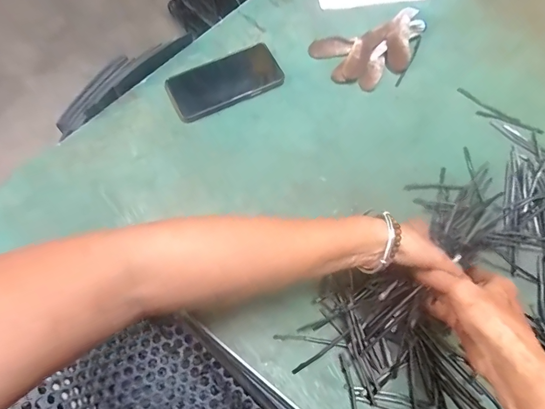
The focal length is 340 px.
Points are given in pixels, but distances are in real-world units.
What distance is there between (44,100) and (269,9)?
1.138 meters

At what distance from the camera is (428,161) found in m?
0.486

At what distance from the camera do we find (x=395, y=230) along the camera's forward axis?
32.0cm

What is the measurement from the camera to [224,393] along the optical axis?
0.992ft

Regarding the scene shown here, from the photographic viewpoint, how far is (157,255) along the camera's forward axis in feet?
0.721

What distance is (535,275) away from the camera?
43.3 centimetres

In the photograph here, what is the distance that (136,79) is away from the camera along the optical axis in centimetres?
50.5

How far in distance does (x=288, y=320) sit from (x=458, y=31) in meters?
0.519

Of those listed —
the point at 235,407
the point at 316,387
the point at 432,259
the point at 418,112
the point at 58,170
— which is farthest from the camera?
the point at 418,112

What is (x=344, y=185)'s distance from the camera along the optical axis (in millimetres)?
467

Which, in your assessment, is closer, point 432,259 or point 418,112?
point 432,259

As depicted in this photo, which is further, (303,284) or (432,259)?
(303,284)

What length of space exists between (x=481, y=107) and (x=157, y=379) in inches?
21.88

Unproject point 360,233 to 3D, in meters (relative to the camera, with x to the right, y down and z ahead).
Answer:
(0.078, 0.026, 0.306)

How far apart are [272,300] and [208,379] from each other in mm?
125

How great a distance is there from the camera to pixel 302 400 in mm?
374

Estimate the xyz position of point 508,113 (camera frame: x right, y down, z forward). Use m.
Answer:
(0.349, -0.134, 0.508)

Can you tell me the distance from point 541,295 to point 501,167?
0.174 m

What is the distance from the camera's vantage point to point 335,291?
0.411 metres

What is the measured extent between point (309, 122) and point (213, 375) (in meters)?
0.342

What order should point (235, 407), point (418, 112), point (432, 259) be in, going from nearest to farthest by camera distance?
point (235, 407) → point (432, 259) → point (418, 112)

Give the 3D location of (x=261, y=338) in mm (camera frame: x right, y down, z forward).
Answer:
(-12, 155, 395)

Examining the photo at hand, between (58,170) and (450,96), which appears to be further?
(450,96)
